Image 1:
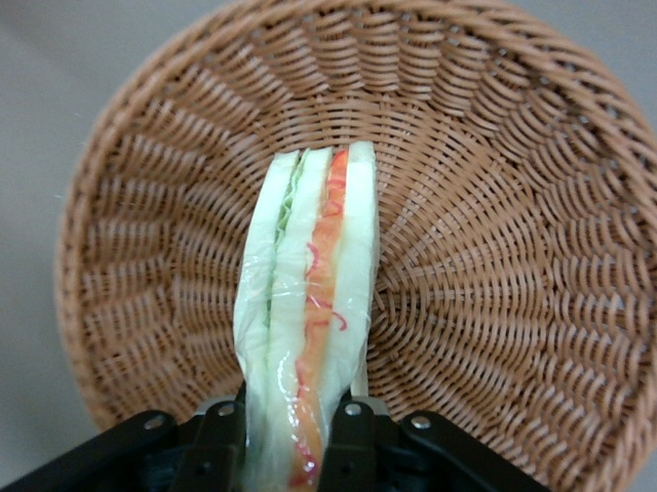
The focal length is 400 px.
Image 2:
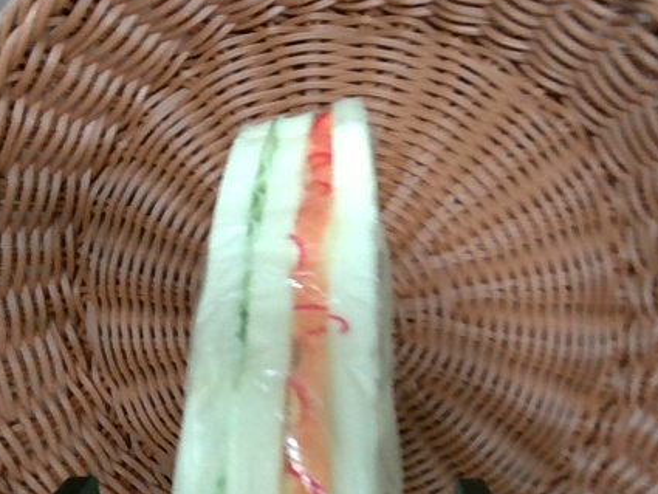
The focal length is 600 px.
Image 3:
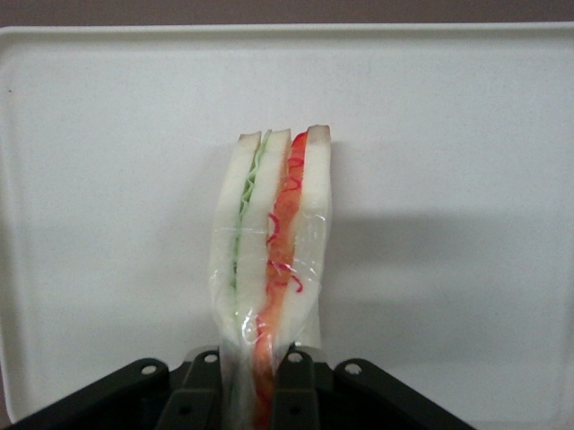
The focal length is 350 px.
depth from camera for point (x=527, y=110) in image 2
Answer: 0.221 m.
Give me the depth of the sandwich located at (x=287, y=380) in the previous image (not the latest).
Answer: 0.144 m.
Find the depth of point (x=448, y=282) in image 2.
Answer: 0.229 m.
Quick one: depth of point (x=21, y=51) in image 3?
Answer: 0.203 m.
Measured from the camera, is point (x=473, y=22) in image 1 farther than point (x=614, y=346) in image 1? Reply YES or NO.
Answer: NO.
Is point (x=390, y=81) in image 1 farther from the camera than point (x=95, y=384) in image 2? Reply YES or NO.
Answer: NO.
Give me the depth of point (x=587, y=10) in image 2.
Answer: 0.189 m.
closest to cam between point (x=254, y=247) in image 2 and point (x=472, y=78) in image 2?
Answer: Point (x=254, y=247) in image 2.
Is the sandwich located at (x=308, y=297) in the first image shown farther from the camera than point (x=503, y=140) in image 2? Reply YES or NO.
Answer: NO.
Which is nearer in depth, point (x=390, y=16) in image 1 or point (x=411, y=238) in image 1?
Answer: Point (x=390, y=16) in image 1.
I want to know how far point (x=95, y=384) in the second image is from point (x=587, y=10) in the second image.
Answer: 0.228 m.
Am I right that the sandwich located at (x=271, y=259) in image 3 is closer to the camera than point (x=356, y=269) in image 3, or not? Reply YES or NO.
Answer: YES.
